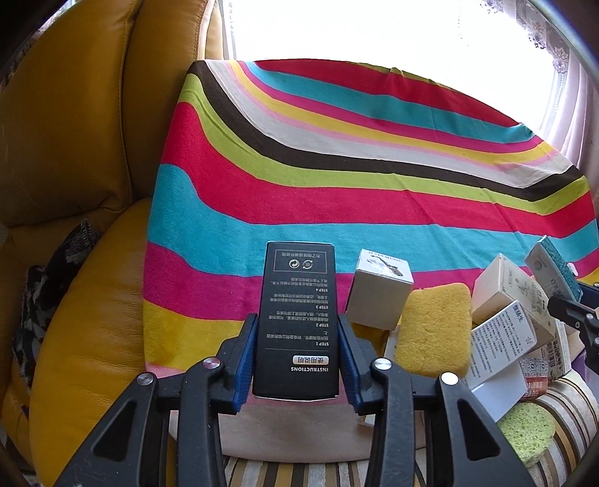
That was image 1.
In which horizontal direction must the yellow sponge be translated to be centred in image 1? left
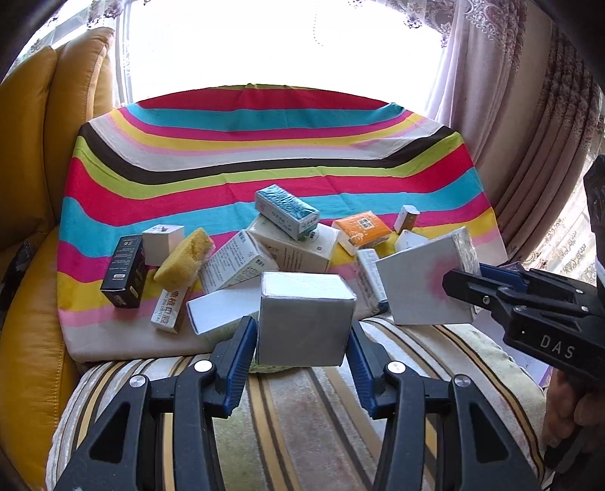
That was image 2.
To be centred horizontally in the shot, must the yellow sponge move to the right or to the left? right
